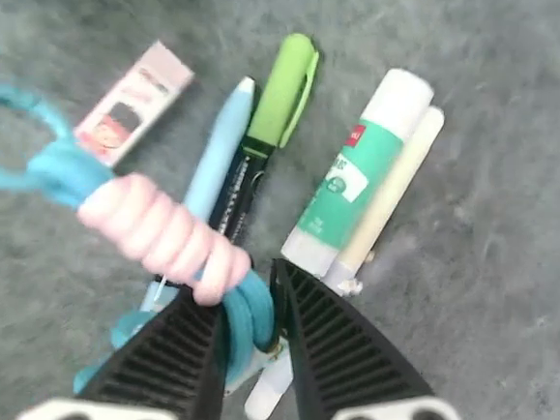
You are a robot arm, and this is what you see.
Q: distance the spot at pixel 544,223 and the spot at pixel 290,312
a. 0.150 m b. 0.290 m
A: a.
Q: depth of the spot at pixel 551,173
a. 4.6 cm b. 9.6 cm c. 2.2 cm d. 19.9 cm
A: d.
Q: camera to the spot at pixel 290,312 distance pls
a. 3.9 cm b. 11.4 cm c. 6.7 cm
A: b.
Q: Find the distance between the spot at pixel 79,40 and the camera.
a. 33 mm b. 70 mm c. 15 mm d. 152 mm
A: d.
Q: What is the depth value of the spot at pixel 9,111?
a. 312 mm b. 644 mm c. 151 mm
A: c.
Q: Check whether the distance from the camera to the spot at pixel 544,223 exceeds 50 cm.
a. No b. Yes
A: a.
